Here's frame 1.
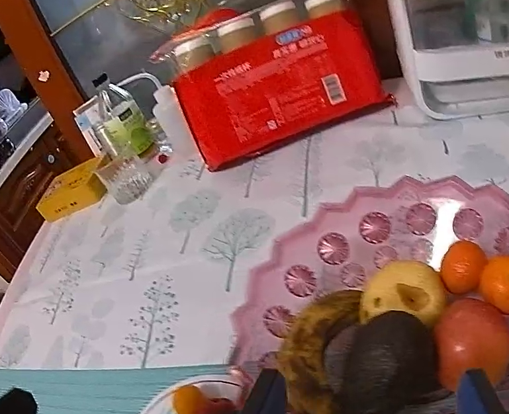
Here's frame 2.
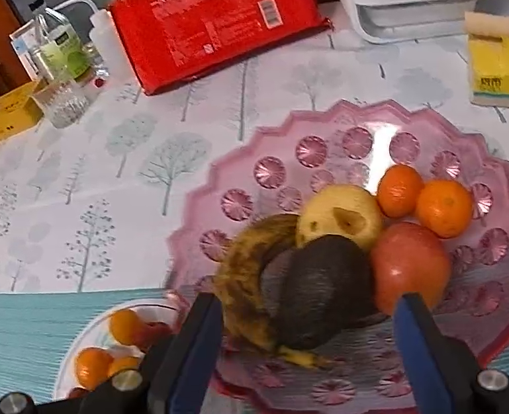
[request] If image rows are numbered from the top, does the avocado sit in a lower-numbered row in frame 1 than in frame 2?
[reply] no
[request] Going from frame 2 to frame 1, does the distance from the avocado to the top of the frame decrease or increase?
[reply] increase
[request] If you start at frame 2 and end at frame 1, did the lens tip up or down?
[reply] up
